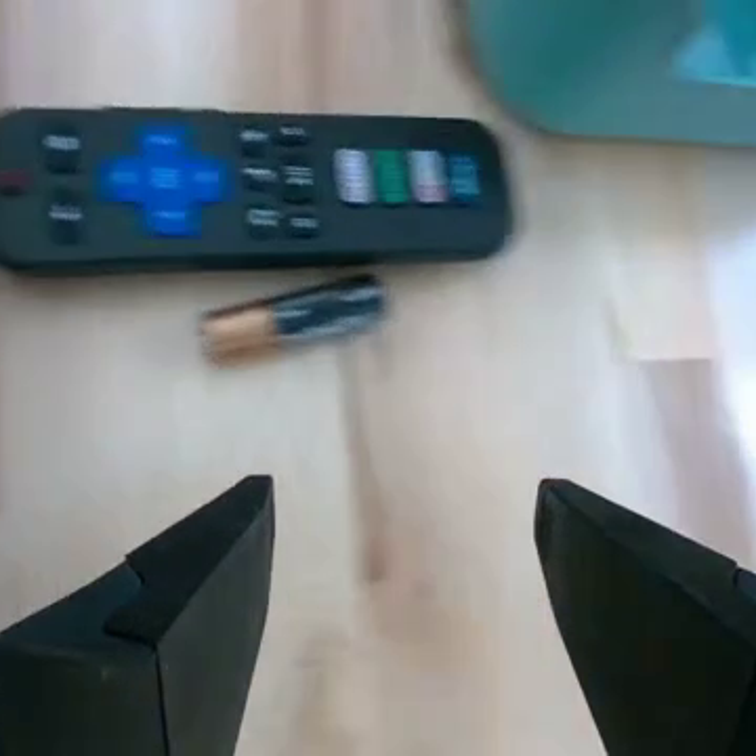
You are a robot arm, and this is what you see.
[request] Actual length of the Duracell battery at (x=328, y=311), please. [millimetres] Leave out the unit.
[reply] 50
[request] open gripper how much for the Duracell battery at (x=328, y=311), in millimetres? Leave out the unit.
[reply] 13
[request] How far back from the lens is the teal bin at (x=660, y=66), in millimetres? Leave out the unit.
[reply] 170
